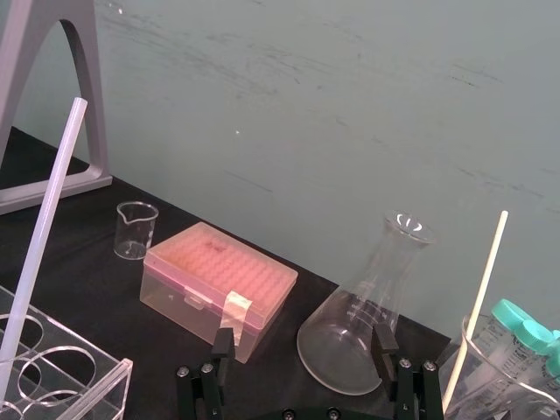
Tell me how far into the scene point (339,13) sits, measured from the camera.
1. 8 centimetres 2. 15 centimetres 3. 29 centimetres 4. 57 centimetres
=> 4. 57 centimetres
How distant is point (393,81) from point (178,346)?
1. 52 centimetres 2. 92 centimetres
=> 1. 52 centimetres
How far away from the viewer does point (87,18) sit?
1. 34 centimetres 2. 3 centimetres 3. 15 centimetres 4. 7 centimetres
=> 1. 34 centimetres
